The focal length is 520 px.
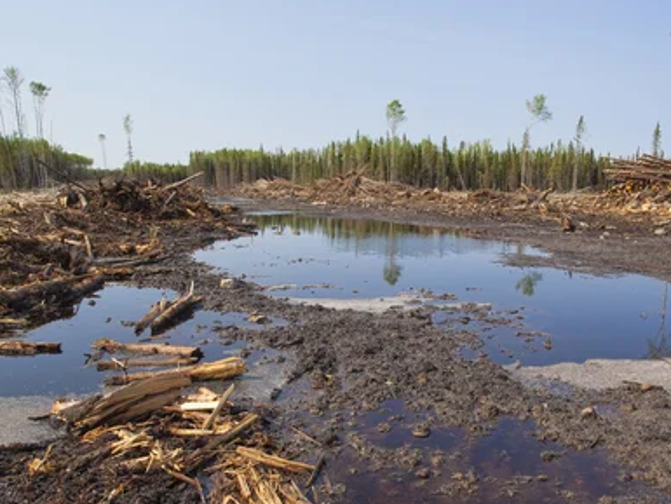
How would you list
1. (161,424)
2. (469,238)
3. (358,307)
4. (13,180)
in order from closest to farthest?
(161,424)
(358,307)
(469,238)
(13,180)

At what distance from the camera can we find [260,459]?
11.1 ft

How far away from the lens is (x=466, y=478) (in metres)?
3.47

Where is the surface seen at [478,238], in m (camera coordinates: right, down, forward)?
(4.42, -0.43, 16.78)

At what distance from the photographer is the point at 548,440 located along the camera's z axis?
4.04 meters

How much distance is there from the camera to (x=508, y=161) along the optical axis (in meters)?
37.6

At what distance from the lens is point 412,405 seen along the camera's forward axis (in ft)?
14.9

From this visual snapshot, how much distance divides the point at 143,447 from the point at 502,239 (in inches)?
563

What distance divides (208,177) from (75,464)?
2335 inches

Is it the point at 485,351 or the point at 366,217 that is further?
the point at 366,217

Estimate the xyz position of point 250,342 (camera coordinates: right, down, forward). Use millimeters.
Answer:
(-1045, 1098, 6157)

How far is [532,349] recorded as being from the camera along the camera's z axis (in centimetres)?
618

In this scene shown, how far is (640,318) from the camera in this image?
25.1 feet

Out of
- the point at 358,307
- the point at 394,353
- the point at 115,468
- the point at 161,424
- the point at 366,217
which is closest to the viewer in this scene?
the point at 115,468

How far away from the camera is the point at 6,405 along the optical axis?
166 inches

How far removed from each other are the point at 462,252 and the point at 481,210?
34.4ft

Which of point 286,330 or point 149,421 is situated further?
point 286,330

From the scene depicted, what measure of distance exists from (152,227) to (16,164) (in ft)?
138

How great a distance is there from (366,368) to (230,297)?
3.66 metres

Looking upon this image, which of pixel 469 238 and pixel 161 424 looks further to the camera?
pixel 469 238

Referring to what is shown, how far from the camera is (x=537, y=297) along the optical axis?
350 inches

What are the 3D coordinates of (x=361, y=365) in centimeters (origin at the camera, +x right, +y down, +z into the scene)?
(25, 118, 539)

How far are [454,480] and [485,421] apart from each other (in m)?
0.97
